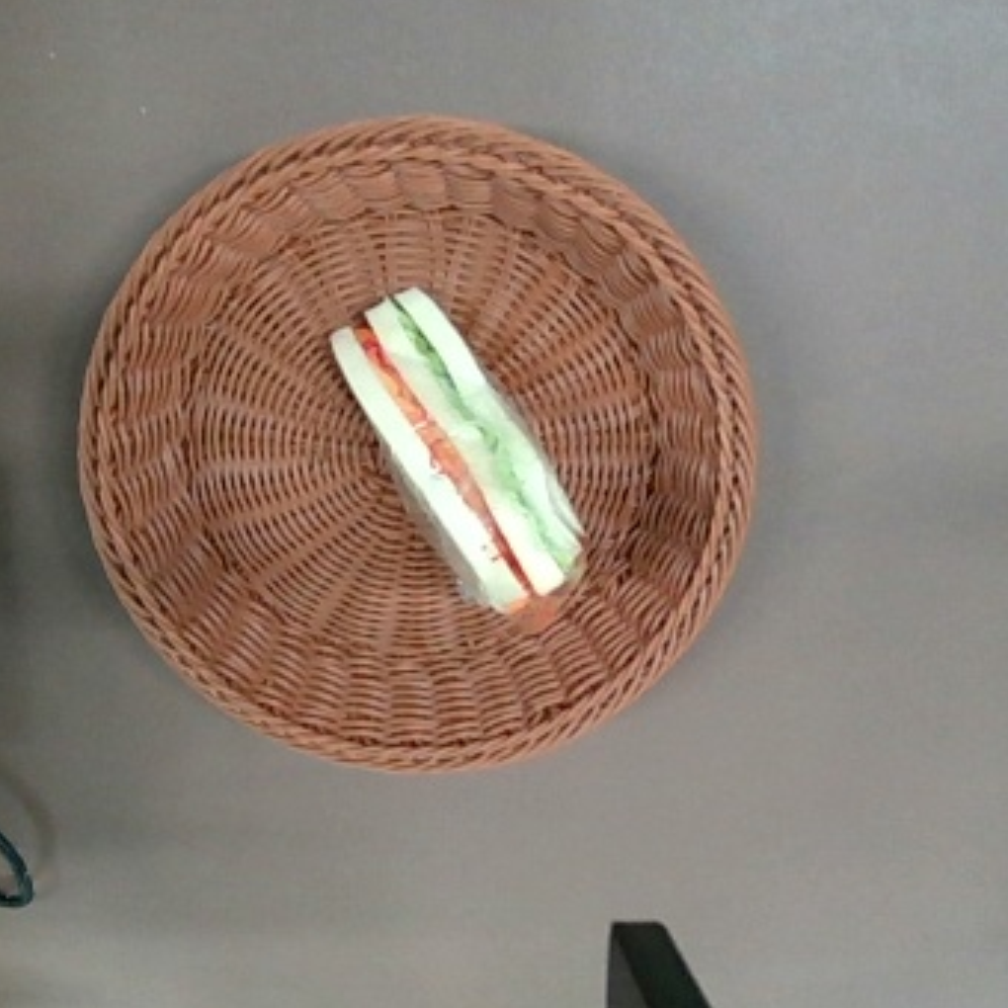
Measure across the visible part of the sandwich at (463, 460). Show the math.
Actual size ≈ 5.4 cm
Edges: (406, 495), (523, 425)
Apparent size = √((523 - 406)² + (495 - 425)²) = 136 px
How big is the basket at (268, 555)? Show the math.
Actual size ≈ 28.8 cm
Edges: (81, 443), (754, 443)
Apparent size = 754 - 81 = 673 px
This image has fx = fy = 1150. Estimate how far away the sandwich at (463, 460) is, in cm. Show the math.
Depth = focal length · actual size / apparent size = 1150 · 5.4 / 136 = 45.7 cm
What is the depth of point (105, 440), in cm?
49.6
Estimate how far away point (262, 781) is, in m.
0.62
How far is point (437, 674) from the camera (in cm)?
57.1
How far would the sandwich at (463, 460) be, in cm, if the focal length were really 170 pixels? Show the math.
Depth = focal length · actual size / apparent size = 170 · 5.4 / 136 = 6.8 cm
